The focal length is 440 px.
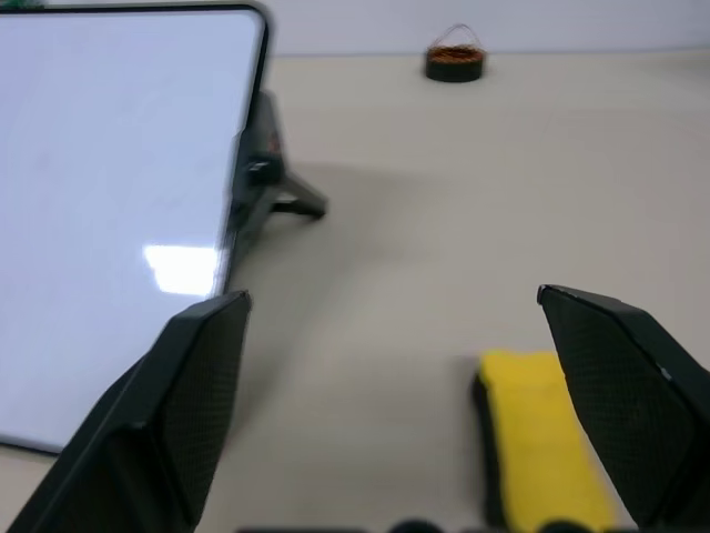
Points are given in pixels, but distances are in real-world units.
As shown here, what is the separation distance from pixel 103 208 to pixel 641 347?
0.680ft

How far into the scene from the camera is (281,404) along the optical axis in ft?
0.632

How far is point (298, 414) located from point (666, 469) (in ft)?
0.477

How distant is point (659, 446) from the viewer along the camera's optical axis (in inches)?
2.56

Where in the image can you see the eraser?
(543, 443)

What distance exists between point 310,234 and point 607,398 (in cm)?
22.3

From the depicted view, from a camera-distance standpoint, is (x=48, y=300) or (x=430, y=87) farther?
(x=430, y=87)

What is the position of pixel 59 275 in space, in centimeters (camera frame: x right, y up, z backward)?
(-13.0, -0.4, -19.4)

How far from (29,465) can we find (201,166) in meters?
0.144

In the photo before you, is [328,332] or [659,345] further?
[328,332]

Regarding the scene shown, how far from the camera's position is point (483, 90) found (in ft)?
1.572

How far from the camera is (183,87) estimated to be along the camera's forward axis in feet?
0.667

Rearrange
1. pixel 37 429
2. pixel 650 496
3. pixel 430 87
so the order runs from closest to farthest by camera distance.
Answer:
pixel 650 496 < pixel 37 429 < pixel 430 87

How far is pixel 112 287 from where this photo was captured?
0.190 meters

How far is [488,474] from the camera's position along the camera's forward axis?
166 millimetres

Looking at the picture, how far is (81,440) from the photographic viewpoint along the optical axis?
59 mm

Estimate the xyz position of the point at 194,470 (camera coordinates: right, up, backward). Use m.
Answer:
(-0.025, -0.033, -0.070)

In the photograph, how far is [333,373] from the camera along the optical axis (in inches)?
8.02
